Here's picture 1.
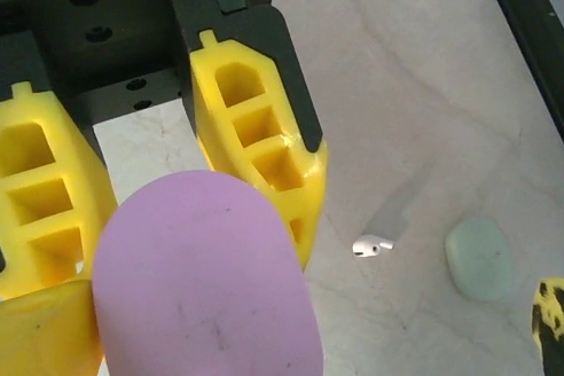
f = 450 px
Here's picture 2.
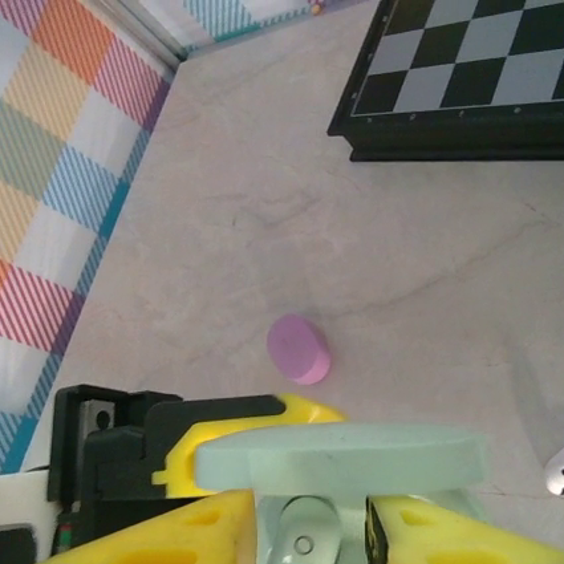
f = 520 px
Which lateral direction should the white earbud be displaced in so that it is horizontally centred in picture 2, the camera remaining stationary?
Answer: left
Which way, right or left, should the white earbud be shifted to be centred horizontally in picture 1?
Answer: left
